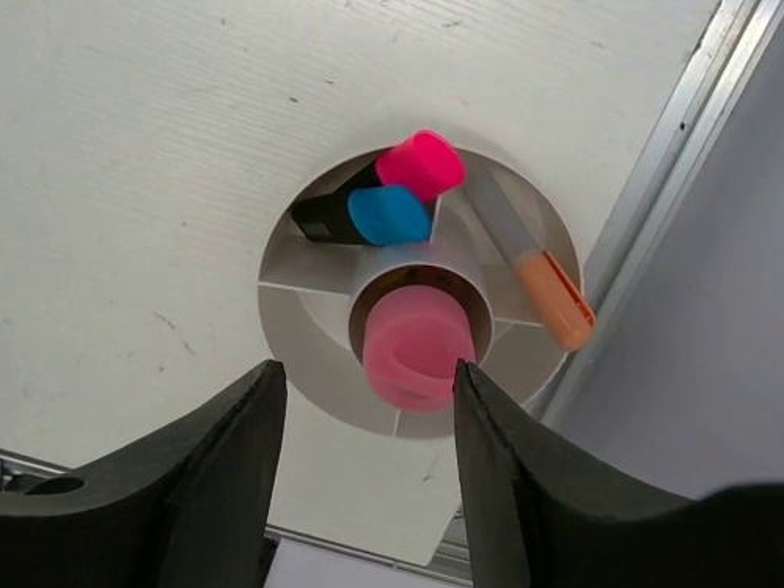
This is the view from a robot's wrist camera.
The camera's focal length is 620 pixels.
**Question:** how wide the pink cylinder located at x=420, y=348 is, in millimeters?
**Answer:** 42 mm.

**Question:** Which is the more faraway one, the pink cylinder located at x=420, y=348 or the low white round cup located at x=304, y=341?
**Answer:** The low white round cup.

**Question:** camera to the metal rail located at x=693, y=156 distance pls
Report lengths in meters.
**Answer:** 0.362 m.

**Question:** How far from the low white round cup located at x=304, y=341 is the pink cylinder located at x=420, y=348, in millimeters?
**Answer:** 123 mm.

